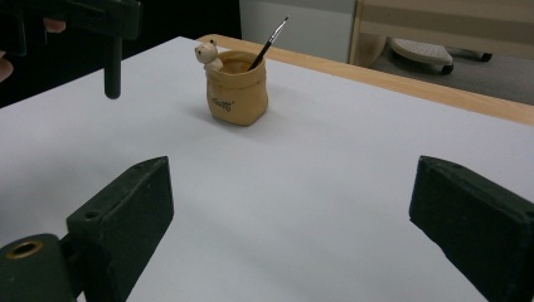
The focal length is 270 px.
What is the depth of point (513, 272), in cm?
6.2
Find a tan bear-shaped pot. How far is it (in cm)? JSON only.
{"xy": [236, 87], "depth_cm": 33.2}
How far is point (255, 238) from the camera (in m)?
0.245
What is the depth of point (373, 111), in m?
0.382
